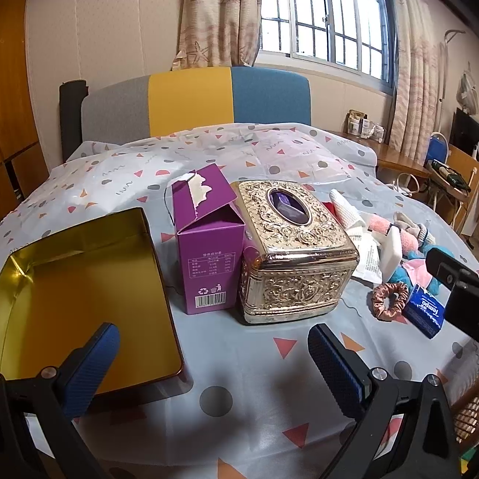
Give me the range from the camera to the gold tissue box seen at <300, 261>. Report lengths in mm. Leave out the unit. 192
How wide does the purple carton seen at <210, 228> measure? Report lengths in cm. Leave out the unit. 5.8
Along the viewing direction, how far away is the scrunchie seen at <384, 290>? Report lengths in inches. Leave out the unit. 10.0
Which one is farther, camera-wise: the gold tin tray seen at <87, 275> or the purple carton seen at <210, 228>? gold tin tray
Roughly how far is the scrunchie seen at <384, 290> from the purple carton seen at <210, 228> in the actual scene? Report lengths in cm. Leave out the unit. 26.5
